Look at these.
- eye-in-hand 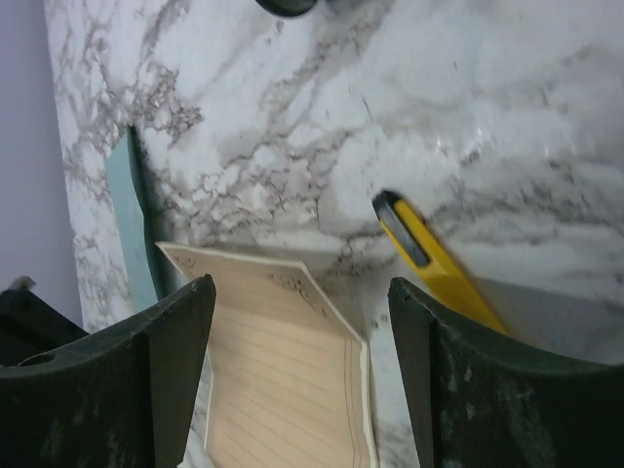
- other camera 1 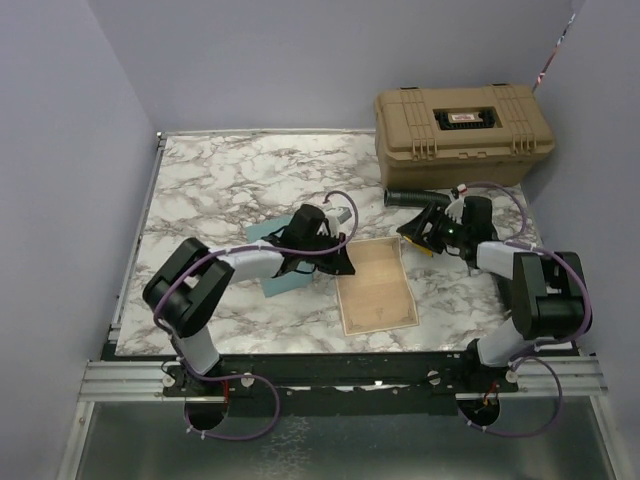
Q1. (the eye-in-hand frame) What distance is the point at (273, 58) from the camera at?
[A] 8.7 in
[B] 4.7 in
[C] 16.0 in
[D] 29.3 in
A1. A

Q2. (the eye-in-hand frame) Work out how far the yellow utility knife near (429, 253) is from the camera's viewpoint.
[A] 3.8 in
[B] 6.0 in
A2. B

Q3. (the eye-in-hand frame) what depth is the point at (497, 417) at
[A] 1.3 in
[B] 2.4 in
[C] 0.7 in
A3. B

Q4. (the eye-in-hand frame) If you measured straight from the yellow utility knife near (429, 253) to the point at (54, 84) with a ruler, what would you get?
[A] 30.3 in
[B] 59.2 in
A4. A

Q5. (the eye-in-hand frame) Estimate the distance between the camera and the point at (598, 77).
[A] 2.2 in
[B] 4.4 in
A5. B

